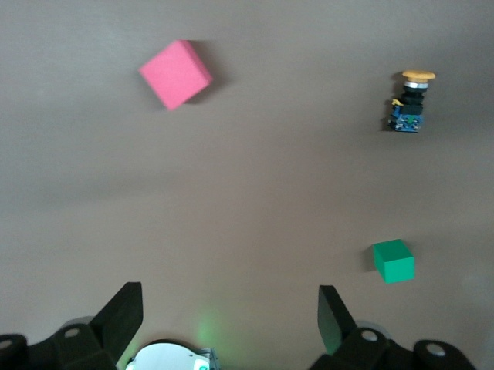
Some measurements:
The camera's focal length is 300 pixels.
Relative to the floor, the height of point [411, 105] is 2.6 cm.
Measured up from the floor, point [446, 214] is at 0.0 cm.
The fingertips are 31.6 cm off the floor.
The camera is 43.7 cm above the floor.
